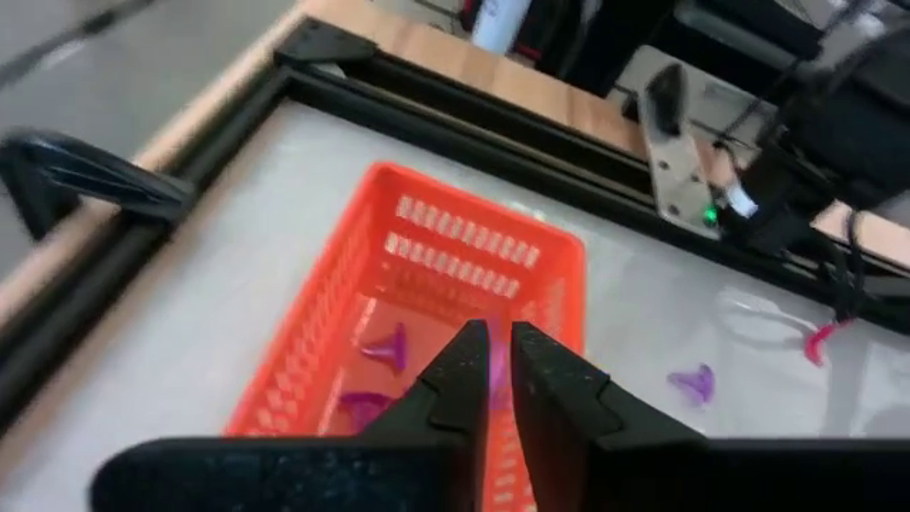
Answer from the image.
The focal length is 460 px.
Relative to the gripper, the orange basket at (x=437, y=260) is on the left.
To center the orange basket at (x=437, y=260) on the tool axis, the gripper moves 0.9 inches left and 1.2 inches down.
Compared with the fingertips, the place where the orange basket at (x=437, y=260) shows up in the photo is higher.
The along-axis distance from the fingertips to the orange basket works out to 5.6 inches.
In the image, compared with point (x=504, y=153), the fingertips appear lower.
